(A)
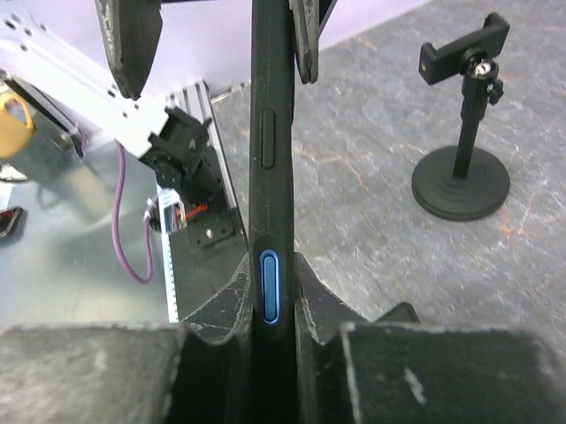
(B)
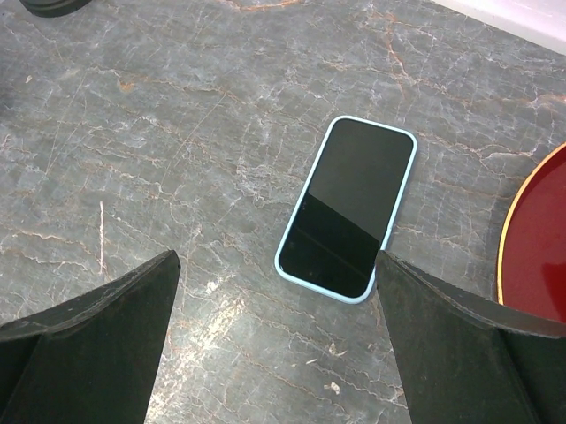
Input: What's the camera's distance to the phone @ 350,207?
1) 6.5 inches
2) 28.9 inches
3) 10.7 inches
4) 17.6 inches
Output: 3
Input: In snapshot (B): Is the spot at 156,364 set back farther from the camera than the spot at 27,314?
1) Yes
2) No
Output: 2
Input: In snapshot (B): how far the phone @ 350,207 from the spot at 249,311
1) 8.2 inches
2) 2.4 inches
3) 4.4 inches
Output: 3
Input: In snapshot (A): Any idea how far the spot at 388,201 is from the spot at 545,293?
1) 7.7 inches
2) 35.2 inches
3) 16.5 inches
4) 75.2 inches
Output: 1
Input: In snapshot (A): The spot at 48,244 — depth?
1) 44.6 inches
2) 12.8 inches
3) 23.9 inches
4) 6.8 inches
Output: 3
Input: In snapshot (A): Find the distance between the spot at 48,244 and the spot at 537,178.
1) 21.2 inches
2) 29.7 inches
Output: 2
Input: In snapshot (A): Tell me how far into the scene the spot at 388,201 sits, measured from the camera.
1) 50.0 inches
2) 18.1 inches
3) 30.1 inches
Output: 2
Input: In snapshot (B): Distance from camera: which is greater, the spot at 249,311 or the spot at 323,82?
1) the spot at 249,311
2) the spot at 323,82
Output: 2
